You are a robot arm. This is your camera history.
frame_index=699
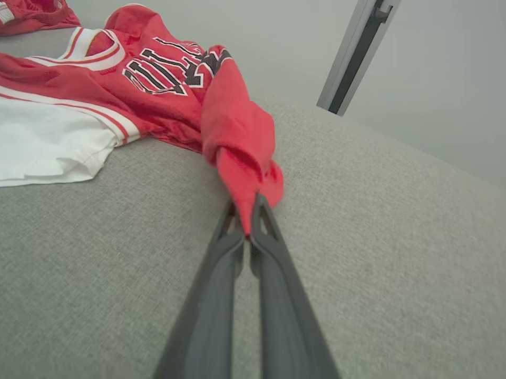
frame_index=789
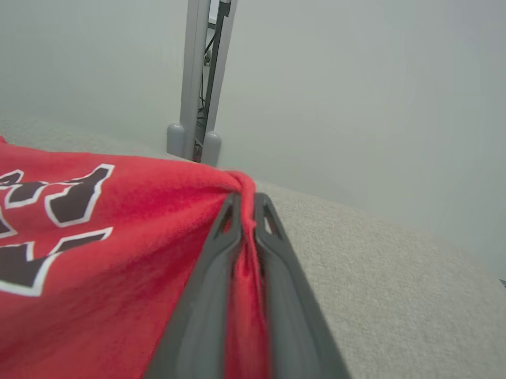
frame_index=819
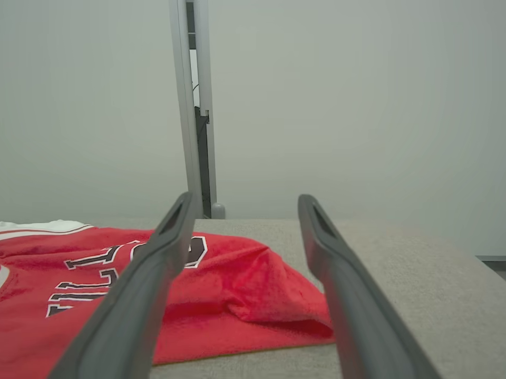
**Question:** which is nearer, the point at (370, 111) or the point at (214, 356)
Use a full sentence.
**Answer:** Of the point at (370, 111) and the point at (214, 356), the one in front from the camera's view is the point at (214, 356).

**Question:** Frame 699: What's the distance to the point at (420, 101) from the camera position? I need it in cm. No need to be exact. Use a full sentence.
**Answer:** The range from the camera to the point at (420, 101) is 58 centimetres.

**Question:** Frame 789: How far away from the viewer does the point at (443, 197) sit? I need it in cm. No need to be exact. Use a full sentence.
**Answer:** The range from the camera to the point at (443, 197) is 58 centimetres.

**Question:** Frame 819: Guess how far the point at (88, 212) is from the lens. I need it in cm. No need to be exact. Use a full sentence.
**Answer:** Along the camera's viewing axis, the point at (88, 212) is 73 centimetres out.

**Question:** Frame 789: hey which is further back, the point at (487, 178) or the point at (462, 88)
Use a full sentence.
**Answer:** Depth comparison of the point at (487, 178) and the point at (462, 88): the farther is the point at (487, 178).

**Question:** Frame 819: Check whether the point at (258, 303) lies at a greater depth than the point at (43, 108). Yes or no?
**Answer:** No.

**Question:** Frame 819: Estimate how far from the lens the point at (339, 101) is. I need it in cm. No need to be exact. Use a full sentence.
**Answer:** The estimated depth of the point at (339, 101) from the camera is 62 centimetres.

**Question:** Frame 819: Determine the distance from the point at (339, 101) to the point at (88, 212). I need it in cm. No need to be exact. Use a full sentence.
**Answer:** A straight line from the point at (339, 101) to the point at (88, 212) would be 75 centimetres long.

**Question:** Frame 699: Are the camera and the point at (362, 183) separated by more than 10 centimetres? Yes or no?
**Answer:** Yes.

